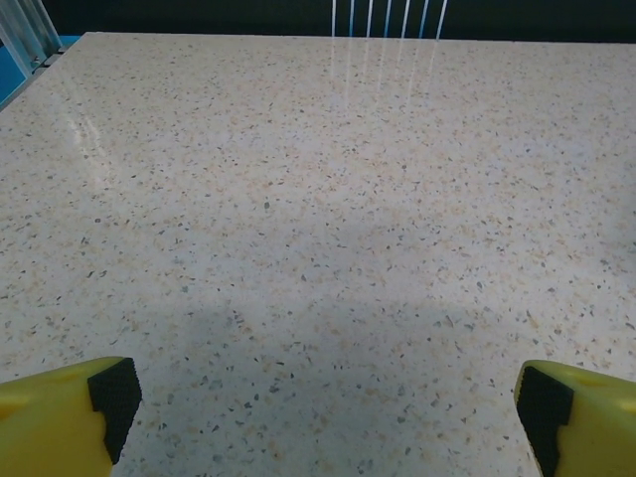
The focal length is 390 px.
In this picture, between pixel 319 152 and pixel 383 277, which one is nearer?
pixel 383 277

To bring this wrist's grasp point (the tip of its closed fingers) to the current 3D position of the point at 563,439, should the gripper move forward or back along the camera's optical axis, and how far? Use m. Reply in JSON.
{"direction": "back", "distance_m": 0.017}

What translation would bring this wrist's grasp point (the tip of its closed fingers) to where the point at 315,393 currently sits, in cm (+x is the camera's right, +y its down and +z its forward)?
(-0.2, 3.1, 6.8)

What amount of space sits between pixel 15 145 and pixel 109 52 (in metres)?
0.149

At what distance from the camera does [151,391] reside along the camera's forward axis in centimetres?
16.1

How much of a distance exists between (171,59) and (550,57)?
0.359m

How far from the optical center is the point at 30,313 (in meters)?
0.185

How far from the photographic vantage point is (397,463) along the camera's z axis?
144 millimetres

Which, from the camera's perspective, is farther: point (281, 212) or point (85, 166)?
point (85, 166)

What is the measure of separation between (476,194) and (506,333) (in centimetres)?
9.5

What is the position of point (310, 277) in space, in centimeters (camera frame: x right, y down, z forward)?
(-0.4, 2.0, 19.9)

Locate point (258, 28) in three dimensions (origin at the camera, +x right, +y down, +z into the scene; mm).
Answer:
(-63, -224, 410)

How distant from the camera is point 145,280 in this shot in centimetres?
19.8

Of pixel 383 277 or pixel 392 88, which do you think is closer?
pixel 383 277

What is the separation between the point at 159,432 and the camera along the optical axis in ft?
0.495

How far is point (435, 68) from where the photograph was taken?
0.350 m

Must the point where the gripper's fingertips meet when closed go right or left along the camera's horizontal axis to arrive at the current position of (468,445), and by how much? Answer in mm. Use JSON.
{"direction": "right", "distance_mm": 57}

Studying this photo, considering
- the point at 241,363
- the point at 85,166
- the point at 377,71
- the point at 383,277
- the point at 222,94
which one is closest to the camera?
the point at 241,363

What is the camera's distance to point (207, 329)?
0.180 m

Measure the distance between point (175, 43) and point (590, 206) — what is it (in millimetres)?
384

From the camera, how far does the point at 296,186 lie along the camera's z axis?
244mm

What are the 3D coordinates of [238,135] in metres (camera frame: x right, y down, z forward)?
(-0.058, -0.074, 0.280)

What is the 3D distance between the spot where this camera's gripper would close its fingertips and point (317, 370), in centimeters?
7.8

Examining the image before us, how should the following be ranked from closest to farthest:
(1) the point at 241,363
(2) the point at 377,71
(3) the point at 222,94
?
(1) the point at 241,363 → (3) the point at 222,94 → (2) the point at 377,71

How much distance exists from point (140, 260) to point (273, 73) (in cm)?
21.6

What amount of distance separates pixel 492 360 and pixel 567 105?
9.70 inches

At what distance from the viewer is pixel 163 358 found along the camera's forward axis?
0.171m
